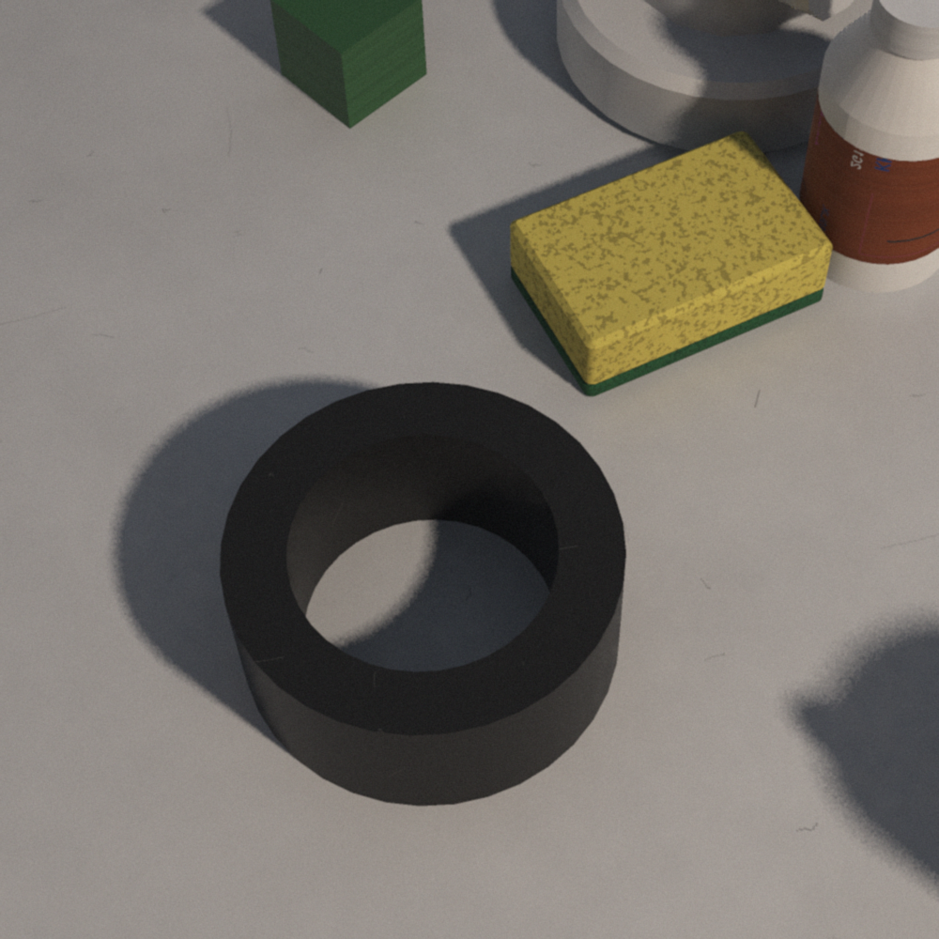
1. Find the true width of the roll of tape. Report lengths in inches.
Around 4.4 in
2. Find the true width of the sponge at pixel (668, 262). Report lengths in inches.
Around 2.4 in
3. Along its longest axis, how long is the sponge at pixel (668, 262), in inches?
Around 3.7 in
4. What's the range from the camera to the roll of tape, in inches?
Around 22.7 in
